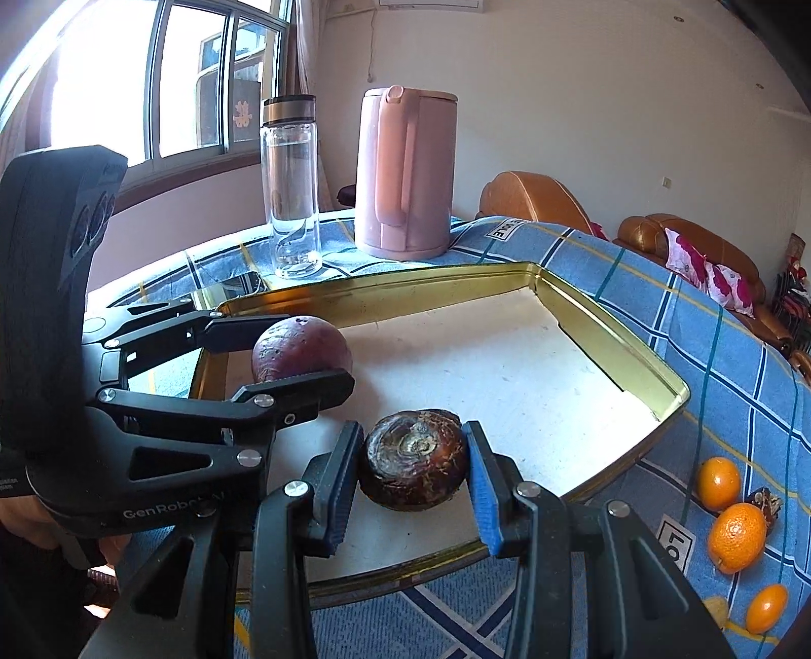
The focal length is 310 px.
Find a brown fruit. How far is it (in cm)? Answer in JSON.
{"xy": [415, 461], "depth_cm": 9.7}
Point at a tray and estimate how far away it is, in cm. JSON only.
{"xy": [426, 545], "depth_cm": 12.1}
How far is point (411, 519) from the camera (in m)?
0.132
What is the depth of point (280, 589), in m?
0.042
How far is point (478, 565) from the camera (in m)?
0.118
